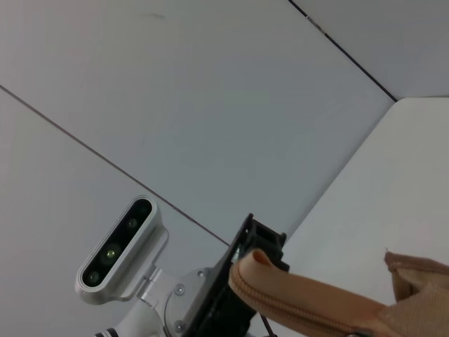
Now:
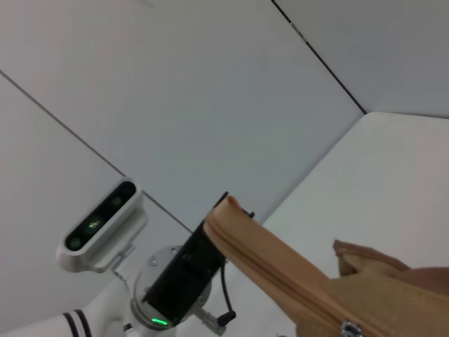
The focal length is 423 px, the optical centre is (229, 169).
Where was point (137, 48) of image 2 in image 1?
[151, 62]
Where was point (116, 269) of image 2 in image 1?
[143, 296]
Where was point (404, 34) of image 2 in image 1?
[429, 10]
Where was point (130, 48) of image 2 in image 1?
[144, 62]
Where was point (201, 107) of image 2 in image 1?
[221, 114]
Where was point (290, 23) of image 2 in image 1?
[306, 16]
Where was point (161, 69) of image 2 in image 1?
[176, 81]
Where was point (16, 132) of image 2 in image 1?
[40, 160]
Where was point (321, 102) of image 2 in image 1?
[347, 94]
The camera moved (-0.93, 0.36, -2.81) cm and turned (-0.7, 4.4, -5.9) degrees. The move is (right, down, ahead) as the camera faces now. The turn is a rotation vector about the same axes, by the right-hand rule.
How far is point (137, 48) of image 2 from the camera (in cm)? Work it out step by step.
In image 1: (151, 62)
Lens distortion: small
With the camera's turn undone = (151, 62) rotated by (0.7, -4.4, 5.9) degrees = (129, 45)
Shift in x = 129 - 137 = -8 px, too small to triangulate
Depth ≈ 70.5 cm
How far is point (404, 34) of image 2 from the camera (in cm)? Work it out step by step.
In image 1: (429, 10)
Lens distortion: small
With the camera's turn undone = (429, 10) rotated by (0.7, -4.4, 5.9) degrees = (406, 29)
Shift in y = 29 - 34 = -5 px, too small to triangulate
Depth ≈ 54.5 cm
